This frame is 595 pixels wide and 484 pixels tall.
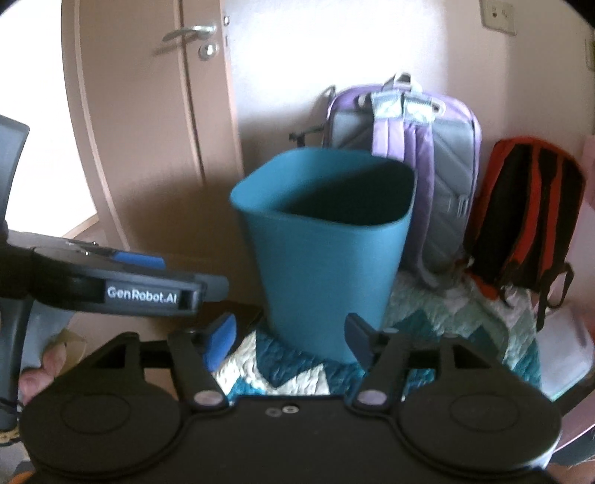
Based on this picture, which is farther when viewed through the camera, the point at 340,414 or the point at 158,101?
the point at 158,101

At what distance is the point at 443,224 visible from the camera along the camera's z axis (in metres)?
0.496

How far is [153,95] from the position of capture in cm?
67.5

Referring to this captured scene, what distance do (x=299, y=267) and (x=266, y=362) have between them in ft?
0.759

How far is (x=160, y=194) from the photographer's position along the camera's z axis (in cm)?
89.6

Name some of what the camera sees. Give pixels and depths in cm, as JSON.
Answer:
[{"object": "wooden door", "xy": [149, 130], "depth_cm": 75.4}, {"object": "purple backpack", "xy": [409, 130], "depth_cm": 41.0}, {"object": "teal waste bin", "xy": [327, 268], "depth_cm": 30.1}]

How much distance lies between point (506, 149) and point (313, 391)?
2.027ft

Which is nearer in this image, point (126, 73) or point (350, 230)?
point (350, 230)

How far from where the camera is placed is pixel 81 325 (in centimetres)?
103.8

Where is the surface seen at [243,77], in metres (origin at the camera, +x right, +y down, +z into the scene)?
(-0.153, -0.532, 0.695)

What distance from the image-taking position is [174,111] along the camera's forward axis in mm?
701

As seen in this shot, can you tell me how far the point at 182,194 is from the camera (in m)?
0.878

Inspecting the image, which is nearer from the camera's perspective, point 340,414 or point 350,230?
point 340,414

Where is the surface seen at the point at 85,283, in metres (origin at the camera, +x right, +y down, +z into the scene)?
(-0.092, 0.013, 0.096)

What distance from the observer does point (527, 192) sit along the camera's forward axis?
42.9 cm

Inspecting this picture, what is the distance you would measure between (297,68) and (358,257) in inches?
24.00

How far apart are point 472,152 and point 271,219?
392mm

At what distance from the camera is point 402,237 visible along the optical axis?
0.282 meters
